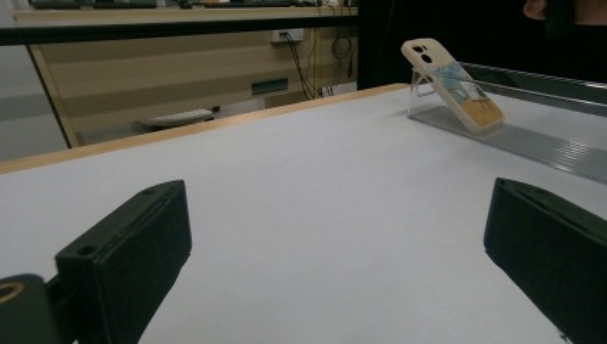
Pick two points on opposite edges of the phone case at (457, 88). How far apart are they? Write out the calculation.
Actual span ≈ 17.0 cm
Edges: (414, 38), (490, 126)
Apparent span = sqrt((490 - 414)^2 + (126 - 38)^2) = 116 px
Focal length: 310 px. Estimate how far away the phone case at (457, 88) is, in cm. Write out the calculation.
Depth = focal length * actual span / apparent span = 310 * 17.0 / 116 = 45.4 cm
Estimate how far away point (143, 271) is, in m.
0.07
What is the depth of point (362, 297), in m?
0.19
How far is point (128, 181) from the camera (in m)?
0.31
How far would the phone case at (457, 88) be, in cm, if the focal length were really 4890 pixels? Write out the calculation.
Depth = focal length * actual span / apparent span = 4890 * 17.0 / 116 = 716.6 cm
